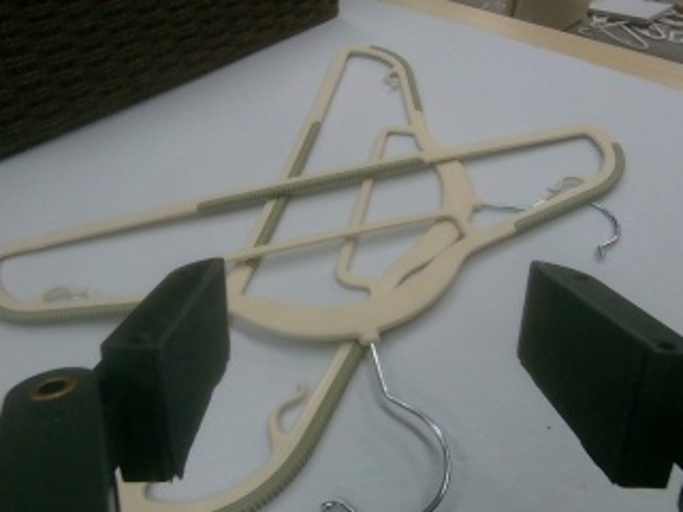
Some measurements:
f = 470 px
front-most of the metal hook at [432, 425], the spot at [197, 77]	the metal hook at [432, 425]
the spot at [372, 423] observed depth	7.8 inches
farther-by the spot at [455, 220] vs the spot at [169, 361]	8.1 inches
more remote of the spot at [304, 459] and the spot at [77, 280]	the spot at [77, 280]
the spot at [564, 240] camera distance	10.5 inches
